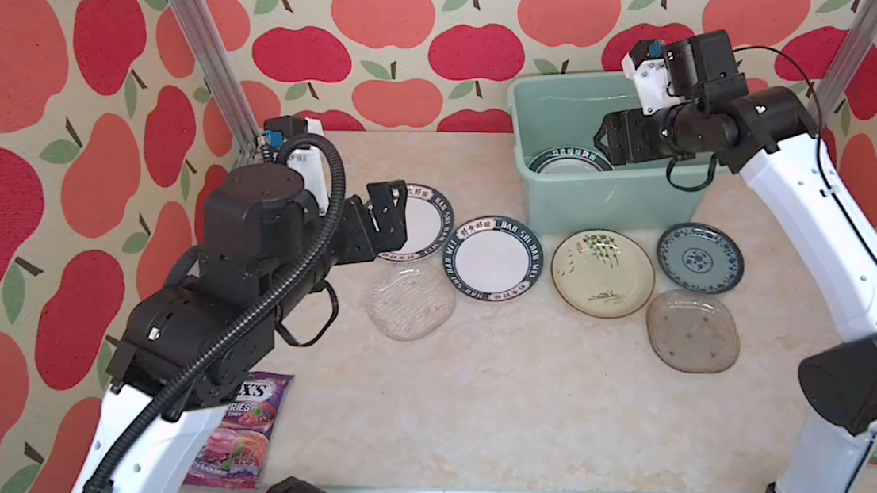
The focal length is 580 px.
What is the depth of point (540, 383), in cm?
90.2
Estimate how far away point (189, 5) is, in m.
1.003
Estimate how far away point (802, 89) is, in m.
1.183
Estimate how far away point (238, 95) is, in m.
1.181
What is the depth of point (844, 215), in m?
0.500
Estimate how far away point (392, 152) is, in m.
1.207
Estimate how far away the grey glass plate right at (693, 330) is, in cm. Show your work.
Opposite edges: (693, 289), (693, 370)
Real span ≈ 14.1 cm
Apparent span = 370 - 289 = 81 px
Distance from the camera = focal length * real span / apparent span = 580 * 14.1 / 81 = 101.0 cm
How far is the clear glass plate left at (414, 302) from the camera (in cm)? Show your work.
Opposite edges: (382, 335), (446, 270)
Real span ≈ 15.3 cm
Apparent span = sqrt((446 - 382)^2 + (335 - 270)^2) = 91 px
Distance from the camera = focal length * real span / apparent span = 580 * 15.3 / 91 = 97.5 cm
